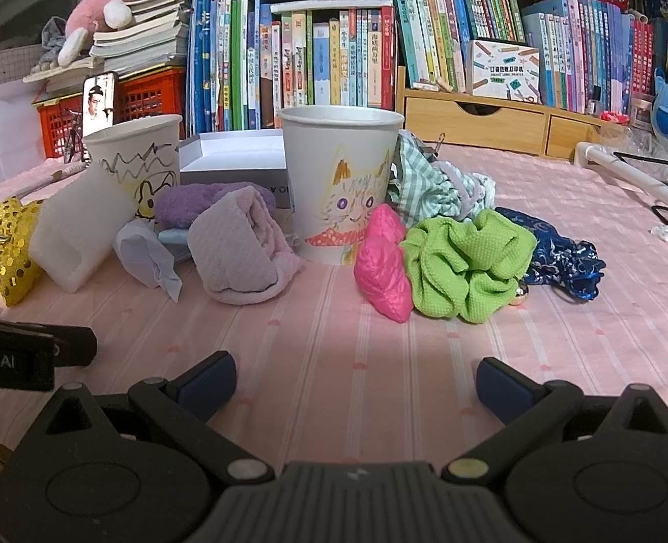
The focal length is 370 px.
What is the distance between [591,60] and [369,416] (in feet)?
2.277

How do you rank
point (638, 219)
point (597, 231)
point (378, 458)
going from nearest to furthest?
point (378, 458) < point (597, 231) < point (638, 219)

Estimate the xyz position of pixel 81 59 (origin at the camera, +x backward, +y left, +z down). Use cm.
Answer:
(-50.0, 47.3, -38.3)

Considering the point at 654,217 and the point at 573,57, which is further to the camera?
the point at 573,57

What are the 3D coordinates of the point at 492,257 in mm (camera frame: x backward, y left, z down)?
(-158, -70, -6)

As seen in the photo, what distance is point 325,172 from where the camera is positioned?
0.200 meters

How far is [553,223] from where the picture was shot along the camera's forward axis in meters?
0.295

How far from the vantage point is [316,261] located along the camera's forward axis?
23.3cm

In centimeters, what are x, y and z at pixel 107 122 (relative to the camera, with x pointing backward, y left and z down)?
(-53.0, 39.3, -25.1)

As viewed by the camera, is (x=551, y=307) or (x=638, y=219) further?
(x=638, y=219)

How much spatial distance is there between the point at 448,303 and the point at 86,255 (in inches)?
7.87

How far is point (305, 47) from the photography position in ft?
1.815

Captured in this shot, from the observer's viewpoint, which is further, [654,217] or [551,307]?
[654,217]

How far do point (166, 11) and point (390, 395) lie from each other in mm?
685

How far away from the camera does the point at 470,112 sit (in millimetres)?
546

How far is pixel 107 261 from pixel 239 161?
0.253 m

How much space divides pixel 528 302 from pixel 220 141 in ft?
1.468

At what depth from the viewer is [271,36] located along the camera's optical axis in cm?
54.3

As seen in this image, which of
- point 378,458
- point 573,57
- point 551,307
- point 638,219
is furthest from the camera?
point 573,57

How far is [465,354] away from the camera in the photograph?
0.164 metres

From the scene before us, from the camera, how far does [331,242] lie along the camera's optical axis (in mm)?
224

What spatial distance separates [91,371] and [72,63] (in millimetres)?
652

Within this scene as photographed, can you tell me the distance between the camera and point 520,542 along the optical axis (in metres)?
0.036
